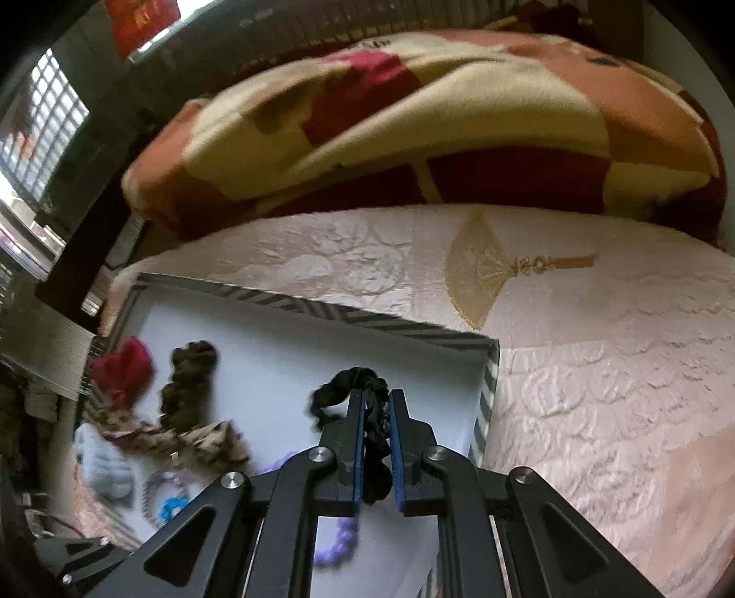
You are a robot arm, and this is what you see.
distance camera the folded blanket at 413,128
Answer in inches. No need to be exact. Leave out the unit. 5
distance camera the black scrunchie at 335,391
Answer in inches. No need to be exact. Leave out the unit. 5
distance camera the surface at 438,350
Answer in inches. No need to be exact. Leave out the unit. 6
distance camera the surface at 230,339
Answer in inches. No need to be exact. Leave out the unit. 7
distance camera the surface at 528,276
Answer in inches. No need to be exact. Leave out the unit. 6
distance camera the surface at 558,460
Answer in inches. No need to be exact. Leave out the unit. 5
